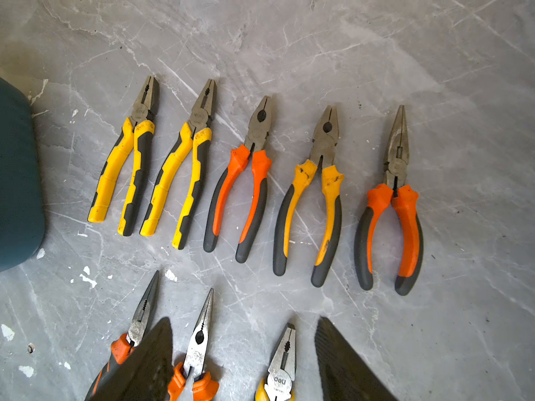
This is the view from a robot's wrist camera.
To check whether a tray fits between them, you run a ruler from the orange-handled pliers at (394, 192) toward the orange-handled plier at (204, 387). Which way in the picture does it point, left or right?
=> Left.
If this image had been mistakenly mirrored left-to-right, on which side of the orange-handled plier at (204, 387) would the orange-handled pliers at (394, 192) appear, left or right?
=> Left.
